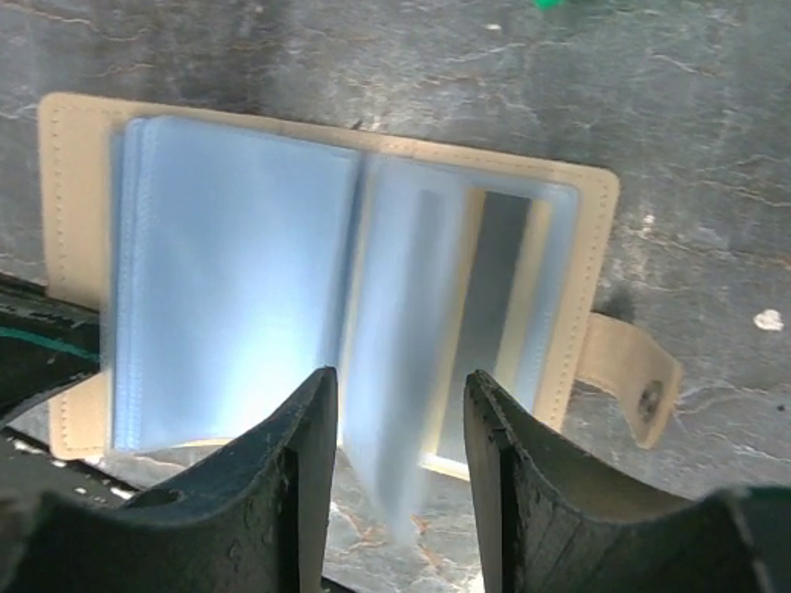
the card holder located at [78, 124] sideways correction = left by 76 mm
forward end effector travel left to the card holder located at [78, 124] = 44 mm
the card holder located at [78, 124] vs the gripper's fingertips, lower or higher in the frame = higher
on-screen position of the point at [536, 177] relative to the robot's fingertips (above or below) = above
